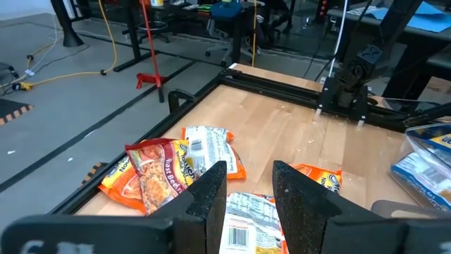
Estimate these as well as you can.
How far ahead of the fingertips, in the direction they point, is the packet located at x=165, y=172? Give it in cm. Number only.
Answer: 22.6
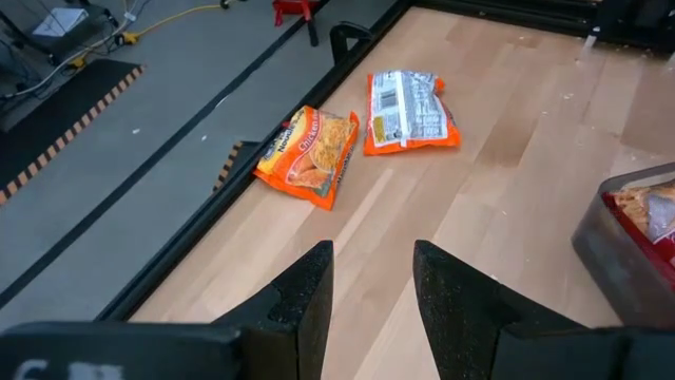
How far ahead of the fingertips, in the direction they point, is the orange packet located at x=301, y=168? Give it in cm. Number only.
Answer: 30.9
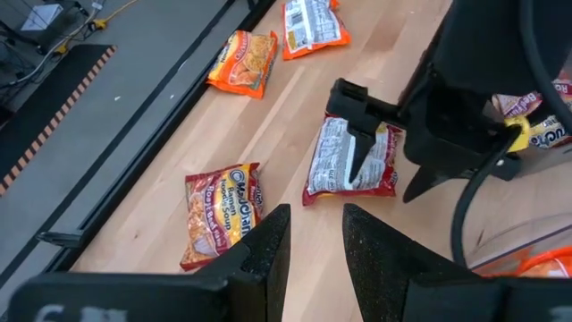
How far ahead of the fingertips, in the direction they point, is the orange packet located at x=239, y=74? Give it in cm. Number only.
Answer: 42.9
